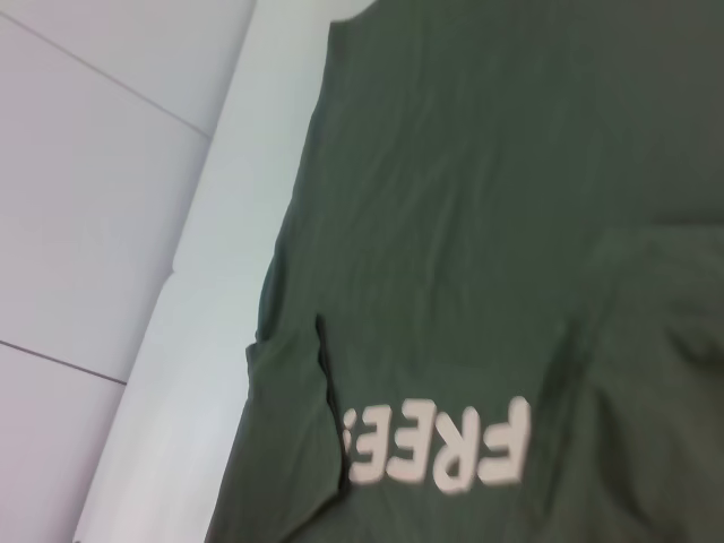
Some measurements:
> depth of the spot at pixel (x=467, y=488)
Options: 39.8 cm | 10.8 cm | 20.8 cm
39.8 cm
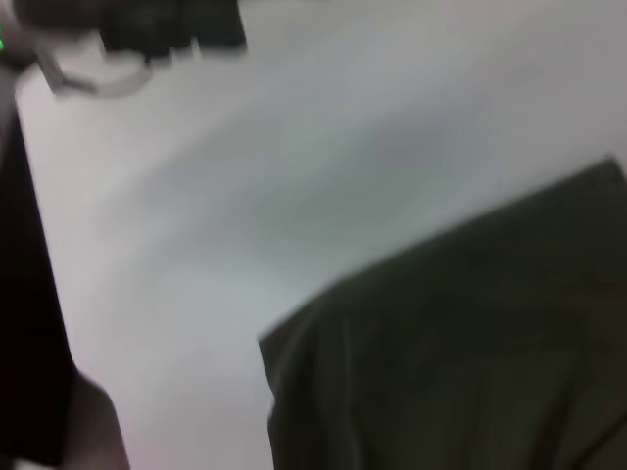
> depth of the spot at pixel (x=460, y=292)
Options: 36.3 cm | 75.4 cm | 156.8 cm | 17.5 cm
36.3 cm
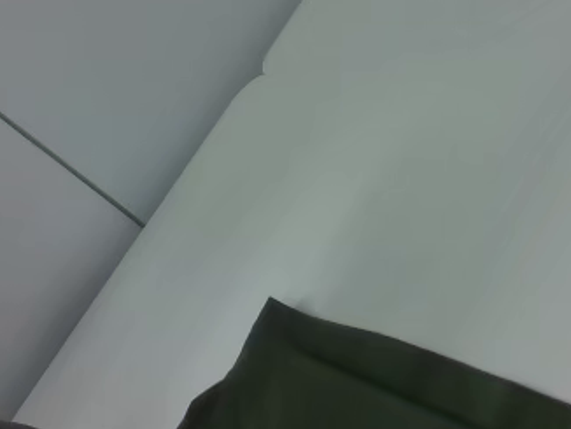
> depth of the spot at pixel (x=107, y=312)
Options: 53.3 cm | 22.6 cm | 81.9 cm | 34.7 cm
81.9 cm
